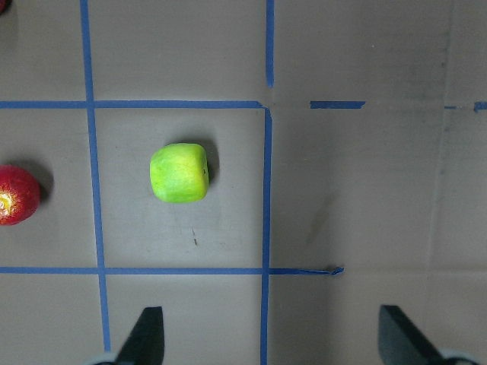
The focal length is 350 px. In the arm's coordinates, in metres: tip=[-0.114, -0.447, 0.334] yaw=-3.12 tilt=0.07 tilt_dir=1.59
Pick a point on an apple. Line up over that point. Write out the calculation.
Apple: at (19, 186)
Spot straight below the gripper: (254, 182)
Error right in the image ~ -0.296 m
Error up in the image ~ 0.007 m
Image right, in the arm's axes = (cos(yaw), sin(yaw)) = (cos(-3.12), sin(-3.12)) = (-1.000, -0.022)
Image up, in the arm's axes = (-sin(yaw), cos(yaw)) = (0.022, -1.000)
Move = error right * image right + error up * image up = -0.296 * (-1.000, -0.022) + 0.007 * (0.022, -1.000) = (0.296, 0.000) m
New position = tip + move = (-0.114, -0.447) + (0.296, 0.000) = (0.182, -0.447) m
Length of the move = sqrt(0.296**2 + 0.000**2) = 0.296 m
Lined up to begin with (within 0.02 m)? 0.296 >= 0.02, so no
